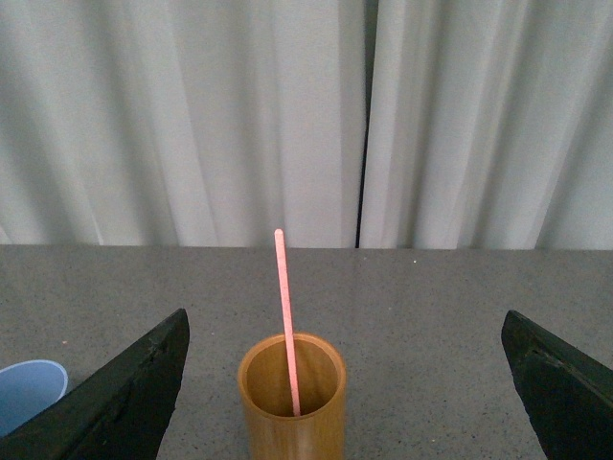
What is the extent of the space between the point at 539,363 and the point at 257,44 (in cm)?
55.1

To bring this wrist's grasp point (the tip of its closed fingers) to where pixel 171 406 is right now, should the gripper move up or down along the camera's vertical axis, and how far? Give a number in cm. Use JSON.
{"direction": "down", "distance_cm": 1.8}

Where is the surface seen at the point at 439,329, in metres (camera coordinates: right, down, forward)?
(0.172, 0.123, 0.496)

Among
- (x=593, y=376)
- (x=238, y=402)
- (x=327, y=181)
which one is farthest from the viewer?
(x=327, y=181)

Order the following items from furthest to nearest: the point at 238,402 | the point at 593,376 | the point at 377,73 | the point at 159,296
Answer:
the point at 159,296 → the point at 377,73 → the point at 238,402 → the point at 593,376

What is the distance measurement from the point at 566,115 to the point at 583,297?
26.4 centimetres

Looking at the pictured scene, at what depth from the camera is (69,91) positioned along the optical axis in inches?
21.79

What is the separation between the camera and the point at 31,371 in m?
0.323

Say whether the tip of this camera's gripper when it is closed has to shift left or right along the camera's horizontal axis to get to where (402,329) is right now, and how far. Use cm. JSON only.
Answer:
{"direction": "right", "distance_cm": 11.7}

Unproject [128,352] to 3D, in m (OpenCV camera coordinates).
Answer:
(-0.038, 0.025, 0.080)

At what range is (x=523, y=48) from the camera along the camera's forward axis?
533 millimetres

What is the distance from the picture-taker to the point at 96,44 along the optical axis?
53.3cm

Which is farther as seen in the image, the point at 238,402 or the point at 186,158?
the point at 186,158

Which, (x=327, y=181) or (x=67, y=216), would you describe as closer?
(x=327, y=181)

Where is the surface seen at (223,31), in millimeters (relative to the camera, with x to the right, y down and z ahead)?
(-114, -277, 515)

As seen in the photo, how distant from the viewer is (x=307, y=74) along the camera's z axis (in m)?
0.525

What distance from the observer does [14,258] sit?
0.659 metres

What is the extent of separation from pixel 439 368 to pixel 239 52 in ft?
1.609

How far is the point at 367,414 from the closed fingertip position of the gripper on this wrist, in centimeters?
33.6

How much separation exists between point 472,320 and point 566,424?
1.541 ft

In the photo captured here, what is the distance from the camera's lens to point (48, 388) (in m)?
0.330

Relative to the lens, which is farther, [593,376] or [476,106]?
[476,106]

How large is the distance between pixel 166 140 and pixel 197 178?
7.5 centimetres

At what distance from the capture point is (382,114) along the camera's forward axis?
550mm

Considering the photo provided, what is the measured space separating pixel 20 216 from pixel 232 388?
545 mm

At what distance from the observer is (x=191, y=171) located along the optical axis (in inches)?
24.17

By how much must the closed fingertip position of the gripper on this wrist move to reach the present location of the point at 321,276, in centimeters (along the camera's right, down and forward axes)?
(1.4, 4.3, 50.0)
